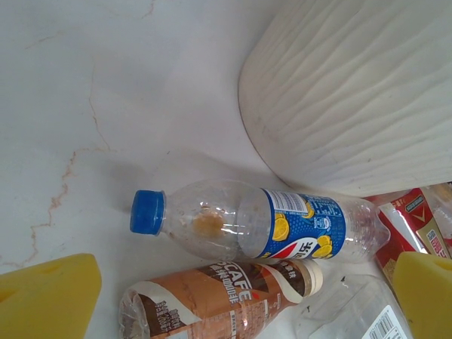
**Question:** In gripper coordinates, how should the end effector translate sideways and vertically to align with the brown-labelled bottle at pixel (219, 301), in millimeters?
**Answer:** left: 16 mm and down: 90 mm

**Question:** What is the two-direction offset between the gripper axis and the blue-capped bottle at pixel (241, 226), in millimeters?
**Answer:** left: 2 mm and down: 67 mm

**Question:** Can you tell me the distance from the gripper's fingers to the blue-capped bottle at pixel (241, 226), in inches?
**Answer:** 4.9 in

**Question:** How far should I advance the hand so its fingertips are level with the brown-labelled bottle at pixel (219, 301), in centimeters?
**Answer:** 5.8 cm

